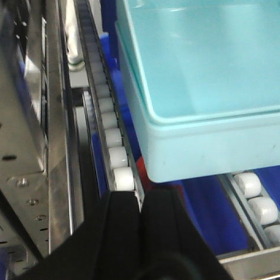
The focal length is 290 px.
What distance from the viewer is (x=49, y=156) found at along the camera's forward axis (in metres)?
0.325

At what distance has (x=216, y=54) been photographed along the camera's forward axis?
0.419m

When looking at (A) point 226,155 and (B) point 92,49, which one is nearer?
(A) point 226,155

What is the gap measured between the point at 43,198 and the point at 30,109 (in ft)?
0.412

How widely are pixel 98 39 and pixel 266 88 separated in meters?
0.356

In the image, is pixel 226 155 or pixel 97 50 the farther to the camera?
pixel 97 50

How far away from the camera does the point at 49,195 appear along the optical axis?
0.304 m

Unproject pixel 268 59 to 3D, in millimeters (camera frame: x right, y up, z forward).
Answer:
(187, 117, 425)

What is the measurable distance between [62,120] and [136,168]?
0.113m

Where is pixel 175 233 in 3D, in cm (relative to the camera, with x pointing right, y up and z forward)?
(1.0, -2.7, 8.4)

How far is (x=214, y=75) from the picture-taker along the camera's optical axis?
405 mm

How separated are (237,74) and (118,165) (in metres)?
0.210

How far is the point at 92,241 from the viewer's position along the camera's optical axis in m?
0.077

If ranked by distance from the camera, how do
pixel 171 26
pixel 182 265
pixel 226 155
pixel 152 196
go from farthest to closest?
pixel 171 26
pixel 226 155
pixel 152 196
pixel 182 265

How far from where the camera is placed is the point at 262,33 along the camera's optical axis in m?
0.446

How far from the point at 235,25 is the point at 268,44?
2.32 inches

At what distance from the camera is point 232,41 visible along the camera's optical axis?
431 millimetres

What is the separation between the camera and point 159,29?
0.437 metres

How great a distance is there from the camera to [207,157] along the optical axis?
306mm

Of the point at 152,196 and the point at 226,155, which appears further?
the point at 226,155

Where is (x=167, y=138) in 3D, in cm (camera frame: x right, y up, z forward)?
(2.6, 0.1, 26.7)

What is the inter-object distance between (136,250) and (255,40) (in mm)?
438

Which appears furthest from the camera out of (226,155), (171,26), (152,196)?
(171,26)
